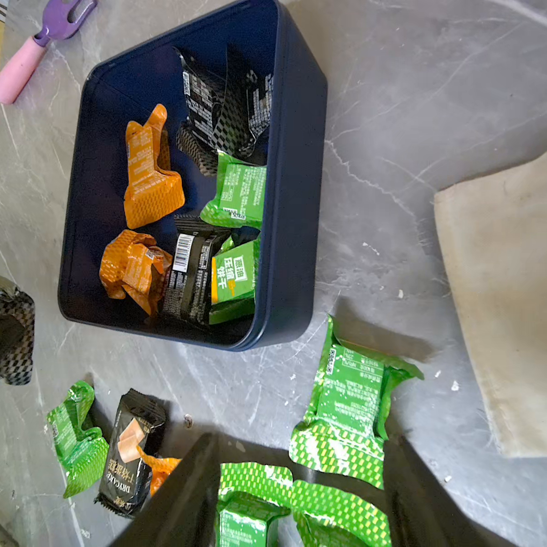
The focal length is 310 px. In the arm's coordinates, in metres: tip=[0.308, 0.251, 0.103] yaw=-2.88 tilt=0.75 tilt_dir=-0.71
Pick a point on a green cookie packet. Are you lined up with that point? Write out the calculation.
Green cookie packet: at (339, 436)
Spot straight below the gripper: (365, 396)
Offset right in the picture ≈ -0.017 m
Offset up in the picture ≈ -0.023 m
Picture right, in the arm's axes = (cos(yaw), sin(yaw)) = (cos(-2.88), sin(-2.88)) = (-0.966, -0.259)
Picture up, in the arm's axes = (-sin(yaw), cos(yaw)) = (0.259, -0.966)
Move = offset right × picture right + offset up × picture up = -0.017 × (-0.966, -0.259) + (-0.023) × (0.259, -0.966) = (0.010, 0.027) m
Goal = tip + move = (0.308, 0.251) + (0.010, 0.027) = (0.318, 0.278) m
Length of the move = √(0.010² + 0.027²) = 0.029 m
Lined up (within 0.02 m)? 0.029 ≥ 0.02, so no
